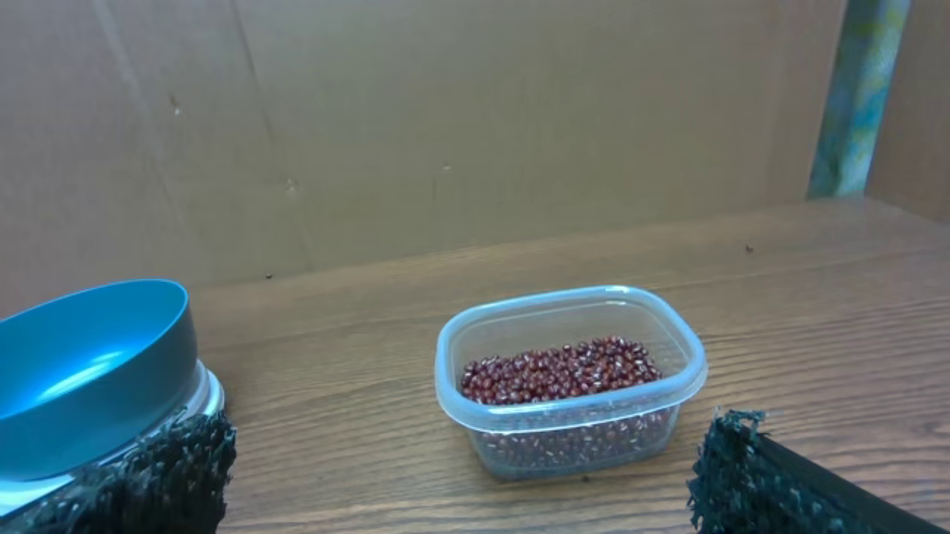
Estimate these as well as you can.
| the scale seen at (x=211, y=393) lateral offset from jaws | Left by 20.7 centimeters |
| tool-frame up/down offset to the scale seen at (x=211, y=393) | Down by 18.0 centimeters |
